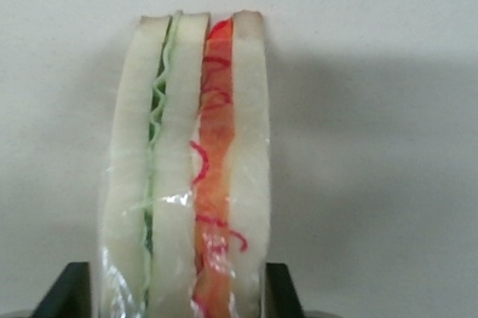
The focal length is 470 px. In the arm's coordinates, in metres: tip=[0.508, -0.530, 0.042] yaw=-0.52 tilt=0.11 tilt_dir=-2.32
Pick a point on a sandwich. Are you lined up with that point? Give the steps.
Sandwich: at (186, 198)
Spot straight below the gripper: (180, 282)
Offset right in the image ≈ 0.004 m
Offset up in the image ≈ 0.041 m
Image right, in the arm's axes = (cos(yaw), sin(yaw)) = (cos(-0.52), sin(-0.52)) = (0.868, -0.497)
Image up, in the arm's axes = (-sin(yaw), cos(yaw)) = (0.497, 0.868)
Move = offset right × image right + offset up × image up = 0.004 × (0.868, -0.497) + 0.041 × (0.497, 0.868) = (0.024, 0.034) m
New position = tip + move = (0.508, -0.530) + (0.024, 0.034) = (0.532, -0.496) m
Distance to move = √(0.024² + 0.034²) = 0.042 m
Lined up (within 0.02 m)? 0.042 ≥ 0.02, so no
